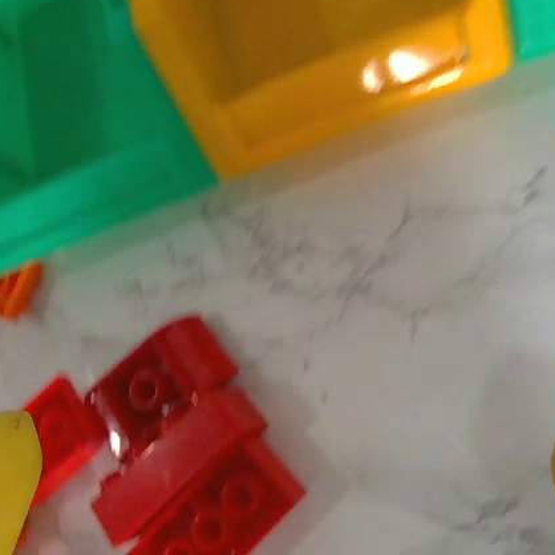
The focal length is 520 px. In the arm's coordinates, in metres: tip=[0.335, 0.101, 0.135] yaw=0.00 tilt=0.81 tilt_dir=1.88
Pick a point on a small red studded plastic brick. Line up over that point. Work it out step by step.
Small red studded plastic brick: pixel (71, 429)
Spot straight below the gripper: (389, 431)
Gap right in the picture ≈ -0.124 m
Gap up in the picture ≈ -0.001 m
Picture right, in the arm's axes = (cos(yaw), sin(yaw)) = (cos(0.00), sin(0.00)) = (1.000, 0.000)
Picture up, in the arm's axes = (-sin(yaw), cos(yaw)) = (0.000, 1.000)
Move = gap right × picture right + gap up × picture up = -0.124 × (1.000, 0.000) + (-0.001) × (0.000, 1.000) = (-0.124, -0.001) m
New position = tip + move = (0.335, 0.101) + (-0.124, -0.001) = (0.211, 0.100) m
Distance to move = √((-0.124)² + (-0.001)²) = 0.124 m
Lined up already (within 0.02 m)? 0.124 ≥ 0.02, so no
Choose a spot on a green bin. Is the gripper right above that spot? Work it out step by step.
Green bin: pixel (29, 126)
Spot straight below the gripper: (389, 431)
Gap right in the picture ≈ -0.185 m
Gap up in the picture ≈ 0.154 m
Picture right, in the arm's axes = (cos(yaw), sin(yaw)) = (cos(0.00), sin(0.00)) = (1.000, 0.000)
Picture up, in the arm's axes = (-sin(yaw), cos(yaw)) = (0.000, 1.000)
Move = gap right × picture right + gap up × picture up = -0.185 × (1.000, 0.000) + 0.154 × (0.000, 1.000) = (-0.185, 0.154) m
New position = tip + move = (0.335, 0.101) + (-0.185, 0.154) = (0.150, 0.255) m
Distance to move = √((-0.185)² + 0.154²) = 0.241 m
Lined up (within 0.02 m)? 0.241 ≥ 0.02, so no
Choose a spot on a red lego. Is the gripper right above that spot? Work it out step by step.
Red lego: pixel (150, 389)
Spot straight below the gripper: (389, 431)
Gap right in the picture ≈ -0.093 m
Gap up in the picture ≈ 0.014 m
Picture right, in the arm's axes = (cos(yaw), sin(yaw)) = (cos(0.00), sin(0.00)) = (1.000, 0.000)
Picture up, in the arm's axes = (-sin(yaw), cos(yaw)) = (0.000, 1.000)
Move = gap right × picture right + gap up × picture up = -0.093 × (1.000, 0.000) + 0.014 × (0.000, 1.000) = (-0.093, 0.014) m
New position = tip + move = (0.335, 0.101) + (-0.093, 0.014) = (0.242, 0.115) m
Distance to move = √((-0.093)² + 0.014²) = 0.094 m
Lined up (within 0.02 m)? 0.094 ≥ 0.02, so no
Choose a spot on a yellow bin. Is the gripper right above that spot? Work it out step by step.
Yellow bin: pixel (291, 31)
Spot straight below the gripper: (389, 431)
Gap right in the picture ≈ -0.036 m
Gap up in the picture ≈ 0.181 m
Picture right, in the arm's axes = (cos(yaw), sin(yaw)) = (cos(0.00), sin(0.00)) = (1.000, 0.000)
Picture up, in the arm's axes = (-sin(yaw), cos(yaw)) = (0.000, 1.000)
Move = gap right × picture right + gap up × picture up = -0.036 × (1.000, 0.000) + 0.181 × (0.000, 1.000) = (-0.036, 0.181) m
New position = tip + move = (0.335, 0.101) + (-0.036, 0.181) = (0.299, 0.282) m
Distance to move = √((-0.036)² + 0.181²) = 0.185 m
Lined up (within 0.02 m)? 0.185 ≥ 0.02, so no
